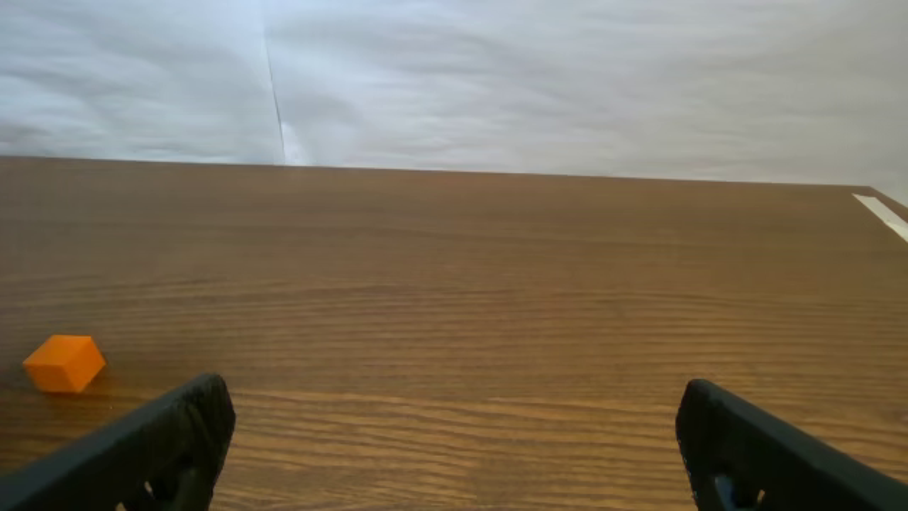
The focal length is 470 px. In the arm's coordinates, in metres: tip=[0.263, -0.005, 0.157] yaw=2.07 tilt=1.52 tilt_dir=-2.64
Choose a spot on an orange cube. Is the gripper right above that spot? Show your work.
Orange cube: at (64, 362)
Where the gripper would land: below the picture
Offset right in the picture ≈ -0.248 m
Offset up in the picture ≈ 0.144 m
Picture right, in the arm's axes = (cos(yaw), sin(yaw)) = (cos(2.07), sin(2.07)) = (-0.479, 0.878)
Picture up, in the arm's axes = (-sin(yaw), cos(yaw)) = (-0.878, -0.479)
Move = offset right · picture right + offset up · picture up = -0.248 · (-0.479, 0.878) + 0.144 · (-0.878, -0.479) = (-0.008, -0.287) m
Target = tip + move = (0.263, -0.005) + (-0.008, -0.287) = (0.255, -0.292) m
Length of the move = √((-0.008)² + (-0.287)²) = 0.287 m
Lined up (within 0.02 m)? 0.287 ≥ 0.02, so no
